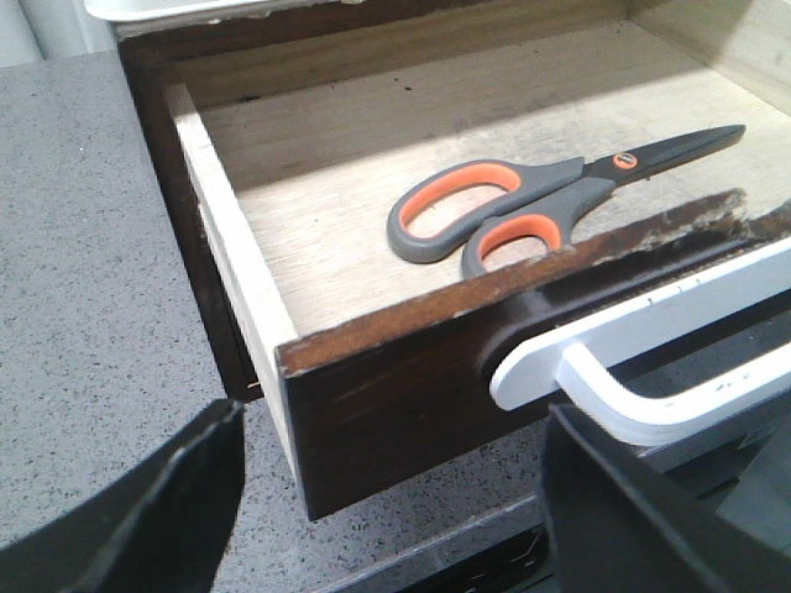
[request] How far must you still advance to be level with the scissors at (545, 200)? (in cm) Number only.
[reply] 16.5
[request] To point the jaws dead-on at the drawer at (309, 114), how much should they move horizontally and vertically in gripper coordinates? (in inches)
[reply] left by 1.7, up by 1.4
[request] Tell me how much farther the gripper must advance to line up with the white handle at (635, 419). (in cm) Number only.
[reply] 3.5
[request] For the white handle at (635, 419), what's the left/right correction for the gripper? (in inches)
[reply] right by 2.4
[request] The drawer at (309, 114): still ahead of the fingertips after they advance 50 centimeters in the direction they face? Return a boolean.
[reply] False
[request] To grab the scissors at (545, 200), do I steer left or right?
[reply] right
